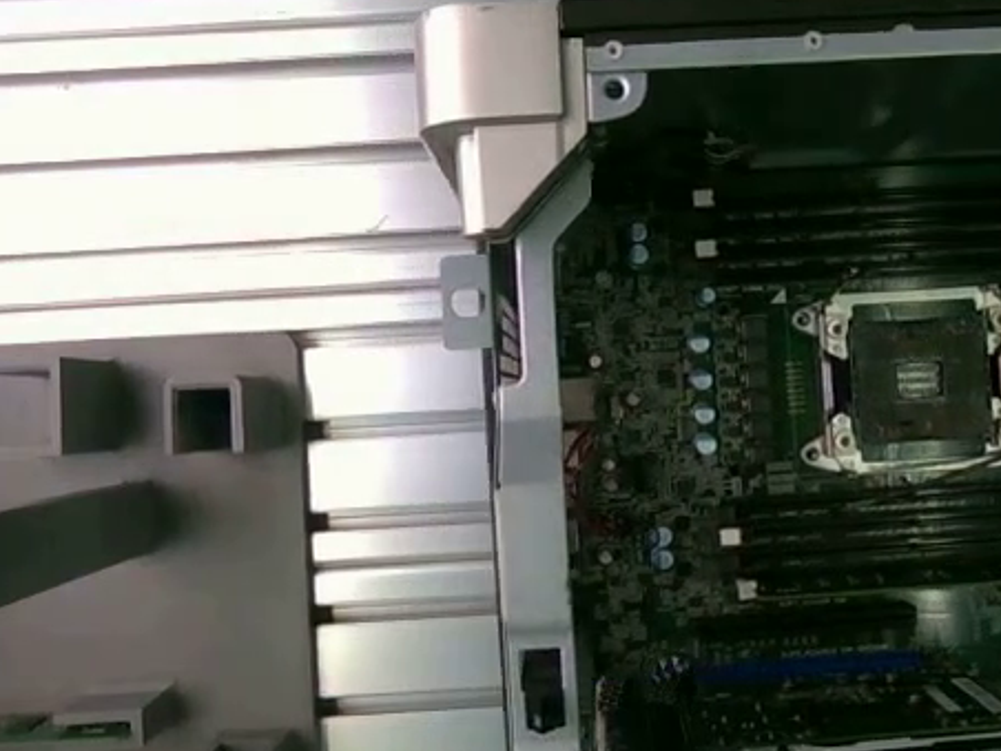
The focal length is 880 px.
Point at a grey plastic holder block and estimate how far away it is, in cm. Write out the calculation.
Pixel: (120, 716)
Edge pixels: (115, 691), (119, 744)
Apparent size = √((119 - 115)² + (744 - 691)²) = 53 px
Physical size ≈ 2.2 cm
Distance from the camera = focal length · physical size / apparent size = 880 · 2.2 / 53 = 36.5 cm
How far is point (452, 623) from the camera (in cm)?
37.8
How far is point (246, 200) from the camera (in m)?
0.382
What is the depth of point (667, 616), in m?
0.361
